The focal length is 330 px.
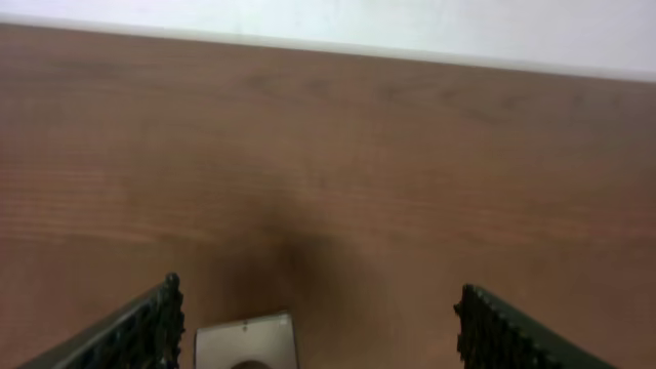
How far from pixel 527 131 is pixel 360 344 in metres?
0.394

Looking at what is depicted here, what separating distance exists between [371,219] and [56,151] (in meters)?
0.339

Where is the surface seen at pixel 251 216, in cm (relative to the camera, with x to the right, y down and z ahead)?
(-7.9, 3.2, 33.4)

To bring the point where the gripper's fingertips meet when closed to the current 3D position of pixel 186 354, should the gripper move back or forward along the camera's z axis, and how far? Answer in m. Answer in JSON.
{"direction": "forward", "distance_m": 0.160}

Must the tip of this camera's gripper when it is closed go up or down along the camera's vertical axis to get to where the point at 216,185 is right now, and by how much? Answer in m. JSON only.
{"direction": "up", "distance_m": 0.034}

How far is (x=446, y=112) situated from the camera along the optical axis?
481 mm

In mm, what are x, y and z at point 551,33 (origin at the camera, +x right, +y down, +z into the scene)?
(377, -258, 561)

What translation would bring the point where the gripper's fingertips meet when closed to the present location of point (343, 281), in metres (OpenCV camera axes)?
(0.013, 0.055, 0.212)

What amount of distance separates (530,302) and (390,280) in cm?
14.0

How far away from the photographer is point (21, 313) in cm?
25.5

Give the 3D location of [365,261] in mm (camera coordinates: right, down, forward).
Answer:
(34, 74, 322)

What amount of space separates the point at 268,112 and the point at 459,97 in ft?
0.956

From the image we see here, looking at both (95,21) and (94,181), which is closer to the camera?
(94,181)

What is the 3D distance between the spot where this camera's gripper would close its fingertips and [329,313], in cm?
20.9

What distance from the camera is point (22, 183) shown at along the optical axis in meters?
0.319

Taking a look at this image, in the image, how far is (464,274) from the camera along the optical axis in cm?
32.9

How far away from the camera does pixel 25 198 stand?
311mm

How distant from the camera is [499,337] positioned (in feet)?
0.243

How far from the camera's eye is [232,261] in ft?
0.996

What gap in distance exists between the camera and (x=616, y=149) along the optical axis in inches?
19.20

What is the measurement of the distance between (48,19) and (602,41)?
89.0 centimetres

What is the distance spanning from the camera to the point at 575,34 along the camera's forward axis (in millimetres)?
567

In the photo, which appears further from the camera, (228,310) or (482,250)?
(482,250)

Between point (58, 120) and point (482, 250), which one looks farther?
point (58, 120)

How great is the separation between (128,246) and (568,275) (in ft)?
1.426

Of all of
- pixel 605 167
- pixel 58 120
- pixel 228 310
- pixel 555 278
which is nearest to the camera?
pixel 228 310

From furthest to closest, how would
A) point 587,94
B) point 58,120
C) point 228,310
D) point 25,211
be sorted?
1. point 587,94
2. point 58,120
3. point 25,211
4. point 228,310
